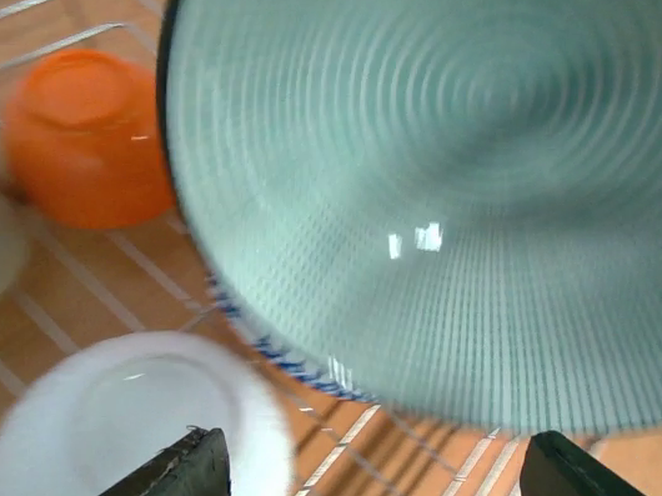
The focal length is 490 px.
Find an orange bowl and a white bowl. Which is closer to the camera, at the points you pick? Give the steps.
Orange bowl: pixel (86, 139), depth ~ 26.4 cm
White bowl: pixel (126, 426), depth ~ 16.5 cm
Compare the depths: 16.5 < 26.4
Closer to the camera: white bowl
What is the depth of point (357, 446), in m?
0.293
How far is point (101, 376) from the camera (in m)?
0.173
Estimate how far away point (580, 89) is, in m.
0.180
